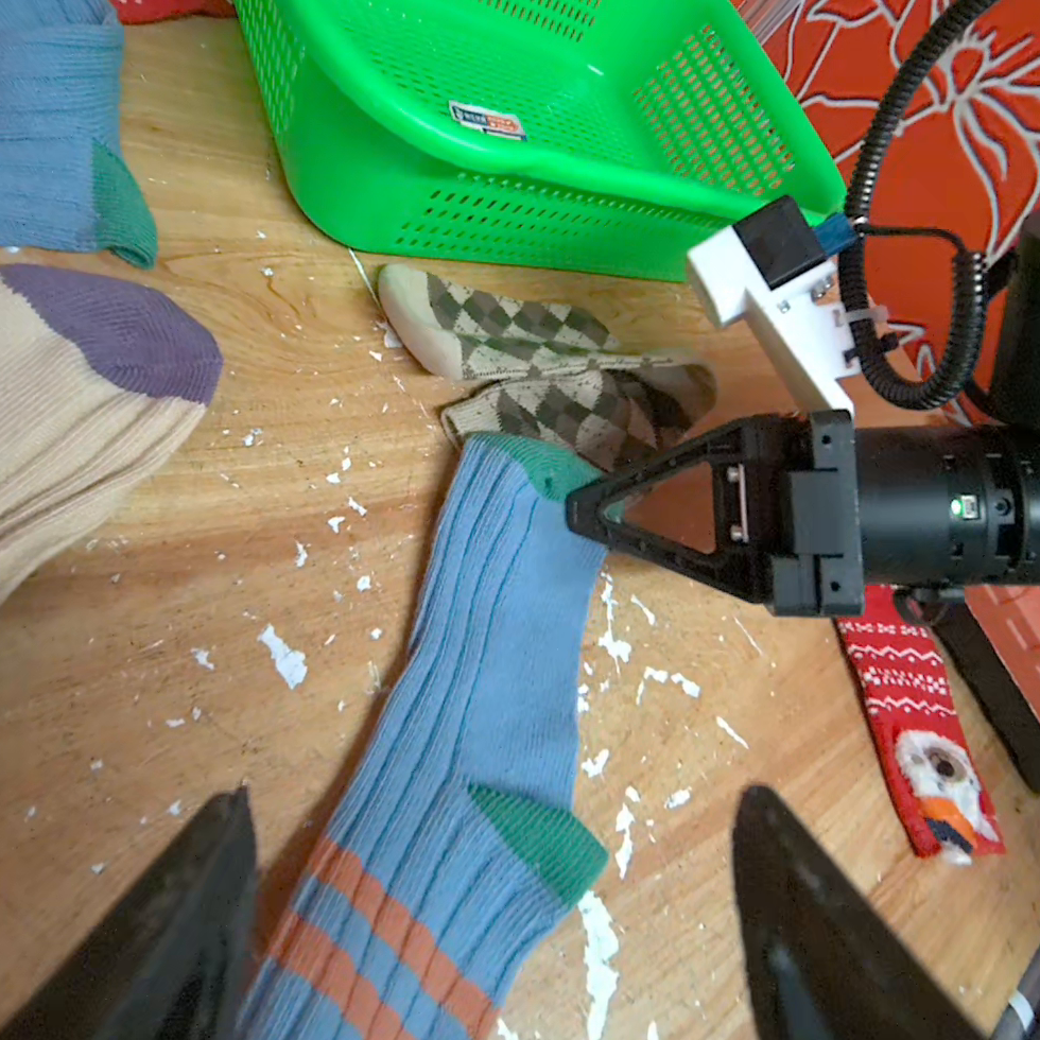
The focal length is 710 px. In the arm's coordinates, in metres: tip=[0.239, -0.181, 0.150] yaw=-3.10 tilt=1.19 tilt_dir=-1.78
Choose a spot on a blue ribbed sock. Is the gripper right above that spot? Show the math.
Blue ribbed sock: pixel (454, 859)
Where the gripper would land: (213, 914)
Error right in the image ≈ 0.067 m
Error up in the image ≈ 0.016 m
Image right, in the arm's axes = (cos(yaw), sin(yaw)) = (cos(-3.10), sin(-3.10)) = (-0.999, -0.042)
Image up, in the arm's axes = (-sin(yaw), cos(yaw)) = (0.042, -0.999)
Move = error right × image right + error up × image up = 0.067 × (-0.999, -0.042) + 0.016 × (0.042, -0.999) = (-0.066, -0.019) m
Target = tip + move = (0.239, -0.181) + (-0.066, -0.019) = (0.173, -0.200) m
Length of the move = √((-0.066)² + (-0.019)²) = 0.069 m
Lined up (within 0.02 m)? 0.069 ≥ 0.02, so no
